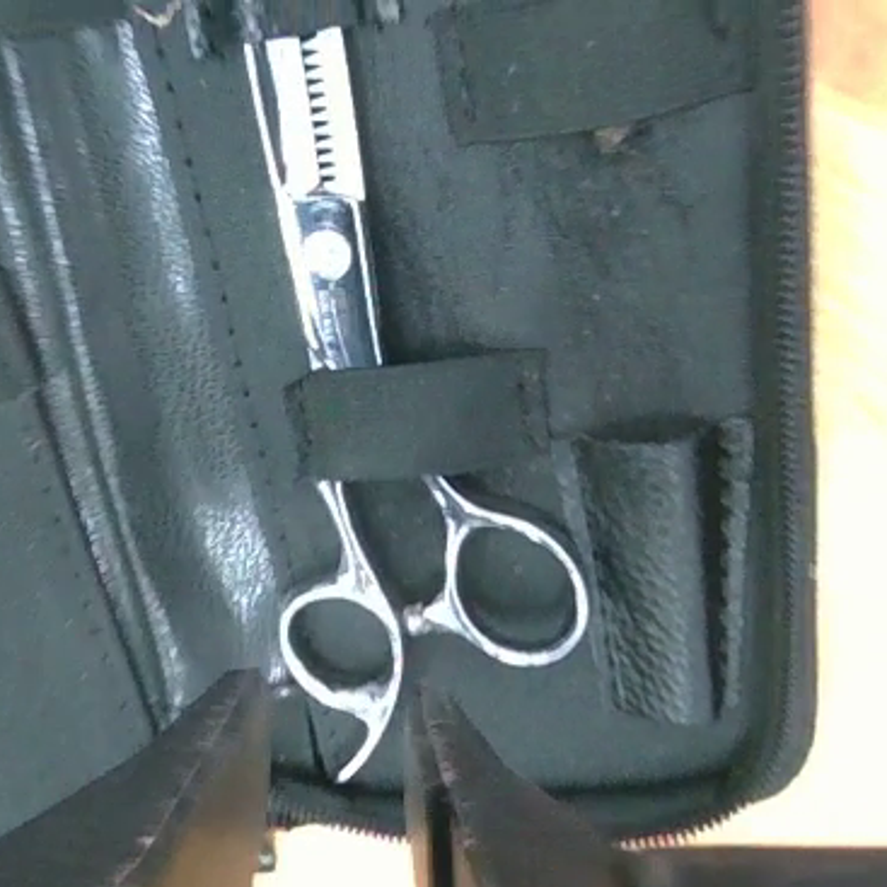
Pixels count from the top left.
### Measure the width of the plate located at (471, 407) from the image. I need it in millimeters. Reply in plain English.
I don't see the plate anywhere in the frame.

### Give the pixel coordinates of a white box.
I can't tell, because I don't see any white box.

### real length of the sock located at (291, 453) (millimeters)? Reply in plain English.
I don't see any sock in this image.

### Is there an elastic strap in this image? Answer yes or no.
Yes

